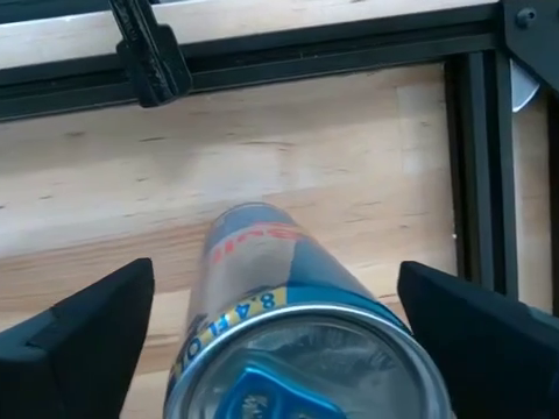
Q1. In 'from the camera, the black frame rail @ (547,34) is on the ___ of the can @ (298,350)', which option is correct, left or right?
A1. right

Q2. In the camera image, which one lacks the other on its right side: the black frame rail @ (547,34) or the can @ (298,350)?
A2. the black frame rail

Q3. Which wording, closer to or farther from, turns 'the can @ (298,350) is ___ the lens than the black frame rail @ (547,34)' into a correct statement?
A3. closer to

